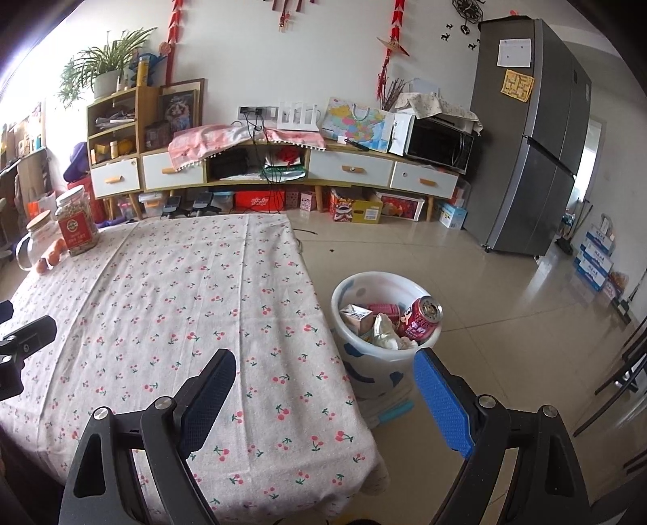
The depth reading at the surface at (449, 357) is 70.3 cm.
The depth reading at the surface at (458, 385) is 7.8 cm.
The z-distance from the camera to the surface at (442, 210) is 158.3 cm.
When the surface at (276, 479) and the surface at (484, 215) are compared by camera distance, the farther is the surface at (484, 215).
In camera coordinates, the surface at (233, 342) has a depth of 28.6 cm.
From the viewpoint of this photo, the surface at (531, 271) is 130.3 cm away.
